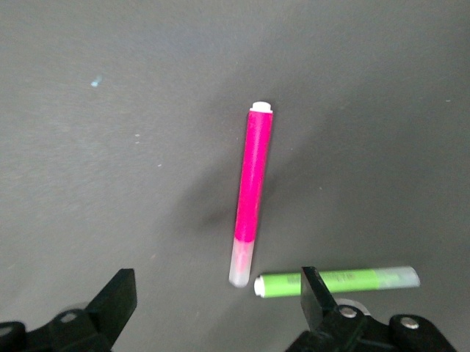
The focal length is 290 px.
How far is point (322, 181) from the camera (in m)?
0.213
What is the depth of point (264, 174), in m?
0.207
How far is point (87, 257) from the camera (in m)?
0.207
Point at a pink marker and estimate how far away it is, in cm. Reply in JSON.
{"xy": [260, 115], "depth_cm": 18.6}
